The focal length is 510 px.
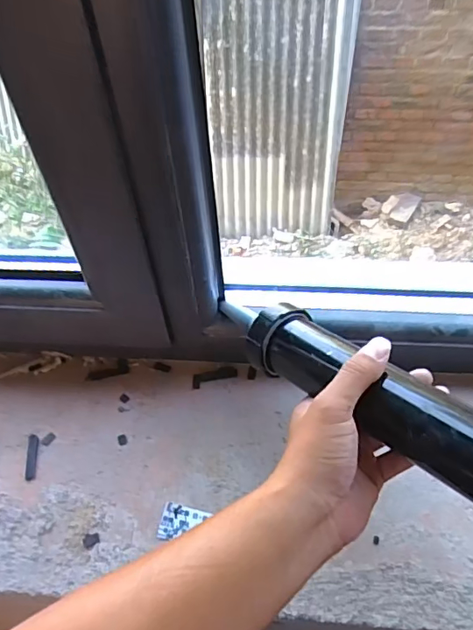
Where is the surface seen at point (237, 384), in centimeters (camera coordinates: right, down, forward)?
(0.1, 7.2, 52.3)

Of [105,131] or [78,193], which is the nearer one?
[105,131]

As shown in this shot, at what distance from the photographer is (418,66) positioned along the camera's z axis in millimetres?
2503

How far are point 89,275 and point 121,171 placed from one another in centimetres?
12.3

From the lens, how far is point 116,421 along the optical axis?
506 mm

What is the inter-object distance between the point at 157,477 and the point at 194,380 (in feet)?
0.35

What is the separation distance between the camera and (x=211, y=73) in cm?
251.8

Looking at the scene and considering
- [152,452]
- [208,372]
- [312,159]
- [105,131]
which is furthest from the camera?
[312,159]

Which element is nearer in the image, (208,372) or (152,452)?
(152,452)

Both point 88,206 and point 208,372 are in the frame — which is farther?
point 208,372

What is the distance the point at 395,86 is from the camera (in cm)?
258.0

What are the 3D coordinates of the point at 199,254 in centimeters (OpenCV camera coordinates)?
(-3.1, -5.1, 42.0)

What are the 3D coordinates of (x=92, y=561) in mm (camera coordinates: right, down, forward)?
(-122, 208, 427)

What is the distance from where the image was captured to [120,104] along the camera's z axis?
312mm

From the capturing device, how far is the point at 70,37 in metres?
0.28

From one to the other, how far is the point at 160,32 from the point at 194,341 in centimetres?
29.3

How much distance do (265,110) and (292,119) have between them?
0.14 m

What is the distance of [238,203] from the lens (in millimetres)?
2915

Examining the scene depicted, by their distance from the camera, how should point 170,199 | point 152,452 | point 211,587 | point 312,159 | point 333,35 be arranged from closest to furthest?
point 211,587
point 170,199
point 152,452
point 333,35
point 312,159

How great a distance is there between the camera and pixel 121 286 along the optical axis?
1.448ft

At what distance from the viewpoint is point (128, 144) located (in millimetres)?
334

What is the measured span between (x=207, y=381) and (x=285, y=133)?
2.38 metres

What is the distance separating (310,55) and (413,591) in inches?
98.13
